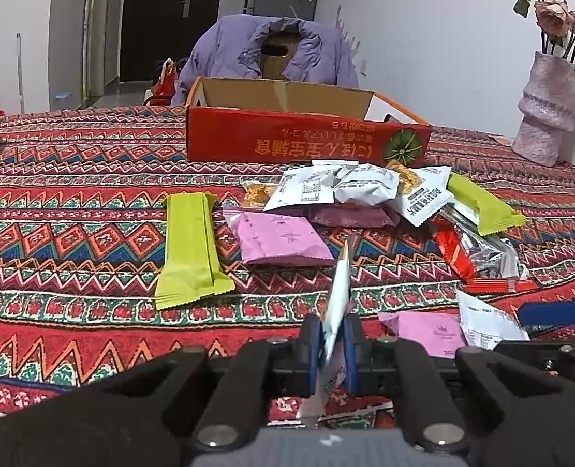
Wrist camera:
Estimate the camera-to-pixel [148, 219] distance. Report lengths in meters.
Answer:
0.346 m.
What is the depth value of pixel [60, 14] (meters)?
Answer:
2.157 m.
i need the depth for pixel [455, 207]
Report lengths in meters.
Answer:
0.365 m.
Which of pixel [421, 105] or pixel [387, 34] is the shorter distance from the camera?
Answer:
Pixel [421, 105].
